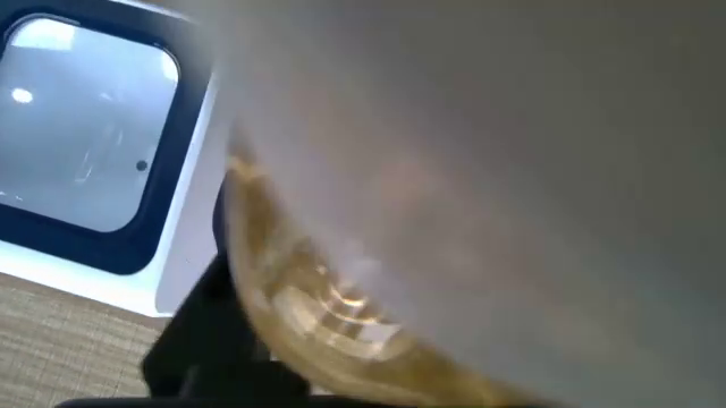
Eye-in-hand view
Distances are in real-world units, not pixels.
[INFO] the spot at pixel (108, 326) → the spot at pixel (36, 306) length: 3.3 cm.
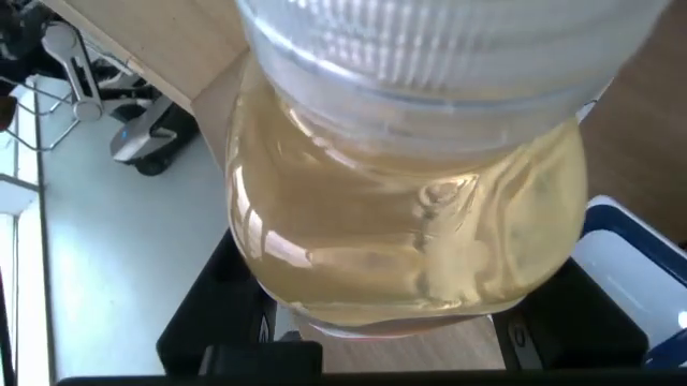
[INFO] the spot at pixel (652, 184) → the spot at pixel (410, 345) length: 22.3 cm.
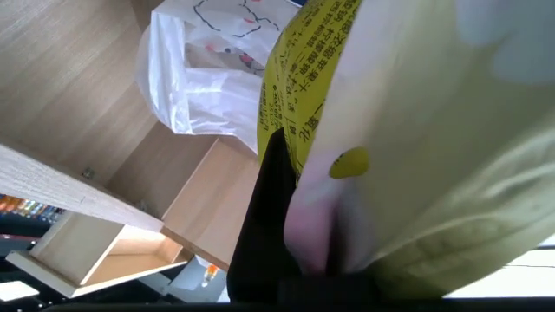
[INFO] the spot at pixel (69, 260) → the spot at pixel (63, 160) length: 23.9 cm.
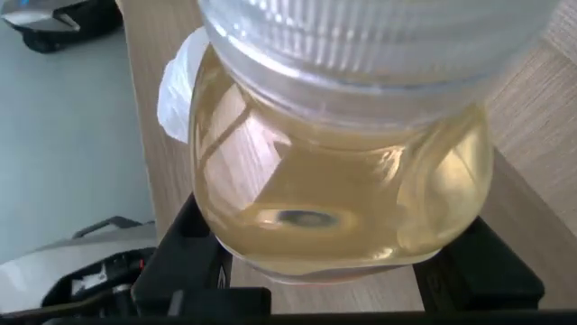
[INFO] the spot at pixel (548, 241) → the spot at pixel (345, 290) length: 23.6 cm.
